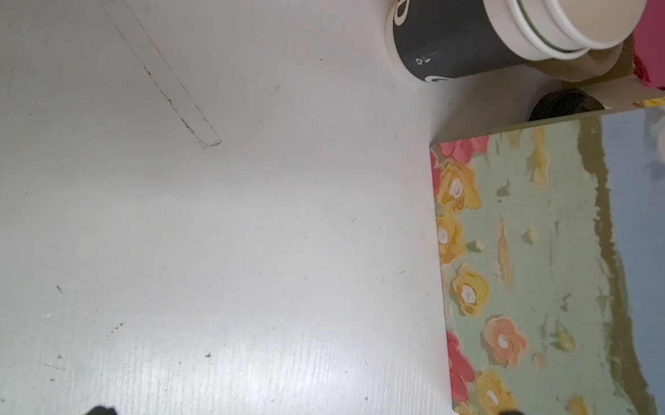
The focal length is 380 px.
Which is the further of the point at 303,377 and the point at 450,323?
the point at 450,323

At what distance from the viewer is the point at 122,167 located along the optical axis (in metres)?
0.206

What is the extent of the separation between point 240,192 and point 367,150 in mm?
98

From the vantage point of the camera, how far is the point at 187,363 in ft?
0.737

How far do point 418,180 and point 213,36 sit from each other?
0.175 metres

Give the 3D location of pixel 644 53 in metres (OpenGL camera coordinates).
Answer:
(0.259, 0.119, -0.340)

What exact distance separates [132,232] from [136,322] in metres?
0.049

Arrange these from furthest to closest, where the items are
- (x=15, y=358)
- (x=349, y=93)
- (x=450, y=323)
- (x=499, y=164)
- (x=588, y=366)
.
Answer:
(x=450, y=323) > (x=349, y=93) > (x=499, y=164) > (x=588, y=366) > (x=15, y=358)

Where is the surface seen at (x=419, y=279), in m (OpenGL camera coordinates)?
(0.068, -0.054, -0.306)

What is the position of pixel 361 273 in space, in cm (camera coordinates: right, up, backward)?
(2.0, -4.6, -28.1)

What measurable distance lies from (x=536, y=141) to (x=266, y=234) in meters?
0.168

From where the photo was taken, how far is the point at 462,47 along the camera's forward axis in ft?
0.753

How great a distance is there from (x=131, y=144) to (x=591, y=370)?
0.275 m

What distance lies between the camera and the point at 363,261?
28.1cm

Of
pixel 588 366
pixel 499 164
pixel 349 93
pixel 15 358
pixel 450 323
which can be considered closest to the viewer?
pixel 15 358

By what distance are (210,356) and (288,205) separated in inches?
4.00

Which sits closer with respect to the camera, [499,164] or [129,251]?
[129,251]

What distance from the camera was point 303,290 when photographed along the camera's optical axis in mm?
259

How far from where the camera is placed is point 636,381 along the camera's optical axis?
0.630 feet

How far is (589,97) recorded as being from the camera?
0.360m

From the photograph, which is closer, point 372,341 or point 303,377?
point 303,377

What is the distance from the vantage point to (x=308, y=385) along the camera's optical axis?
0.262 m

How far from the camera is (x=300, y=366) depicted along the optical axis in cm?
25.9
